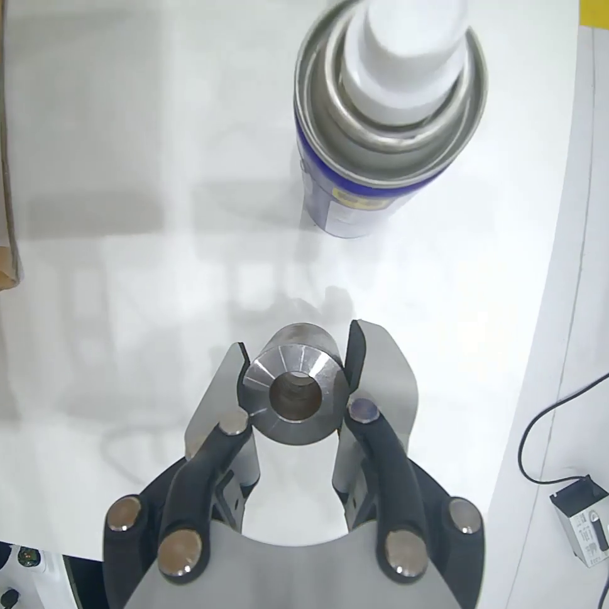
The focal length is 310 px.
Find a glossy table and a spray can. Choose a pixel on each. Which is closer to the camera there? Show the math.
Glossy table: pixel (122, 264), depth: about 17.0 cm
Spray can: pixel (386, 120), depth: about 6.1 cm
Compare the depths: 6.1 < 17.0
Closer to the camera: spray can
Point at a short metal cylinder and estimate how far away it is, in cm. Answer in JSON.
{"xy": [295, 396], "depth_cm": 9.9}
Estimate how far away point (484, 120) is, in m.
0.144
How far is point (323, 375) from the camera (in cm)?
9.5
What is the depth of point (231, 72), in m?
0.145
